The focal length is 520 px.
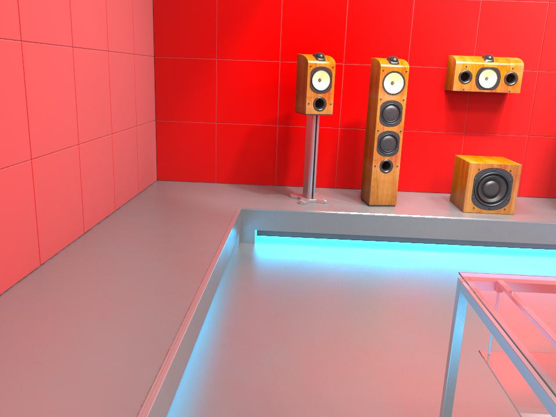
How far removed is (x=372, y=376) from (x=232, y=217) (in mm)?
1563

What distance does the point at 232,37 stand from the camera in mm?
4024

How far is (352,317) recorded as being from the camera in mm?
2560

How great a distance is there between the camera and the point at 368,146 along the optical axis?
3.75m

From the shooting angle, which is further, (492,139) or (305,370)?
(492,139)

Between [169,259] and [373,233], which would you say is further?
[373,233]

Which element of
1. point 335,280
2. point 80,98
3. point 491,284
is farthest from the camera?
point 335,280

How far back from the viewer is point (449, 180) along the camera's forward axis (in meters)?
4.23

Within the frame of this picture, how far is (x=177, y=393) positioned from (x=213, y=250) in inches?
35.9

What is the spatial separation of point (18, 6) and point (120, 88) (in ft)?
4.04

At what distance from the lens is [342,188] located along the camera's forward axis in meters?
4.29

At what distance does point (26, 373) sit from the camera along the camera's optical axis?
61.7 inches

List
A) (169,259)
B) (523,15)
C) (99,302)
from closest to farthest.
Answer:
(99,302) → (169,259) → (523,15)

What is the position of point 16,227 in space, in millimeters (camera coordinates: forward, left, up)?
(2186, 1107, -79)

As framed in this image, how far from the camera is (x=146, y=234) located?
2.92 m

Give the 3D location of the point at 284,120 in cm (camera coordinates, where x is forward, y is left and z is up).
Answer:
(417, -5, 71)

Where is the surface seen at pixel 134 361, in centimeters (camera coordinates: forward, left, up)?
(165, 46, -49)

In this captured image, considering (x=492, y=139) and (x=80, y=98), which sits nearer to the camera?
(x=80, y=98)

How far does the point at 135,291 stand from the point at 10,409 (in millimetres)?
806

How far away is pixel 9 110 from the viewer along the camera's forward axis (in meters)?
2.09

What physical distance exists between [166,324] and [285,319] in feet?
2.53

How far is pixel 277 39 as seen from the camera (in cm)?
401

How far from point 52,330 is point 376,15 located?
3237 millimetres
